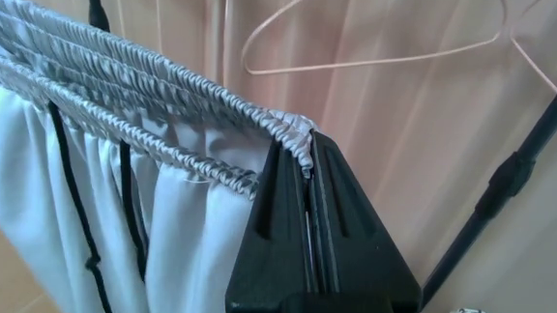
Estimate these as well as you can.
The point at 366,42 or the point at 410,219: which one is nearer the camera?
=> the point at 366,42
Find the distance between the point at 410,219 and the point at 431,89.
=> roughly 13.7 inches
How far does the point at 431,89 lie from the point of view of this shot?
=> roughly 24.1 inches
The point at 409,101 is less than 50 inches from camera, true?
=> yes
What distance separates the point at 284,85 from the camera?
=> roughly 29.9 inches
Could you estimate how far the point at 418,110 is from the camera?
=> roughly 25.5 inches
